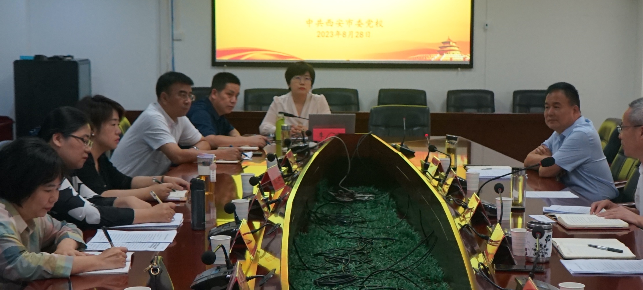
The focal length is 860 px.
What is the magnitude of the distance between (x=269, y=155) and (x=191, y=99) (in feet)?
3.46

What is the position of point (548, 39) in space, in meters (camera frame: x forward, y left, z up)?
(8.67, -2.32, 1.07)

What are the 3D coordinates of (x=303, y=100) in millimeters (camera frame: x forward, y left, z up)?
(6363, 127, 324)

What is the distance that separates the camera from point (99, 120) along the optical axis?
12.4 ft

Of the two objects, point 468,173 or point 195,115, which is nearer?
point 468,173

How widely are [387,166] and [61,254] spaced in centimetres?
302

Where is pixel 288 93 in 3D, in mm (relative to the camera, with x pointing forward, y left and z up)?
(6516, 245, 383)

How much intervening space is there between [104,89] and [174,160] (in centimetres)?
424

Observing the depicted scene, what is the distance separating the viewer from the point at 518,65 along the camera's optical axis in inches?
342

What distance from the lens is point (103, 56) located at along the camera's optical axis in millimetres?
8855

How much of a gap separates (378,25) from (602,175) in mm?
4710

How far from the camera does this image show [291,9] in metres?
8.59

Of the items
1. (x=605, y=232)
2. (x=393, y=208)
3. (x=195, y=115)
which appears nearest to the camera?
(x=605, y=232)

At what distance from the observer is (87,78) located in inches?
341

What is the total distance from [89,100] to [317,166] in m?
1.53

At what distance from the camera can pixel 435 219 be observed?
3619mm

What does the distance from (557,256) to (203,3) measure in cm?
662

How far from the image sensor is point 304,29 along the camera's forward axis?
8620mm

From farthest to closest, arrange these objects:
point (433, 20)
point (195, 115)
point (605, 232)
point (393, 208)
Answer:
point (433, 20) → point (195, 115) → point (393, 208) → point (605, 232)

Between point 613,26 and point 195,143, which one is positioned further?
point 613,26

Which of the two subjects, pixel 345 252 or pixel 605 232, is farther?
pixel 345 252

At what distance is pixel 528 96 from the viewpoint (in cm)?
842

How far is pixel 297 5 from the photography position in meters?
8.59
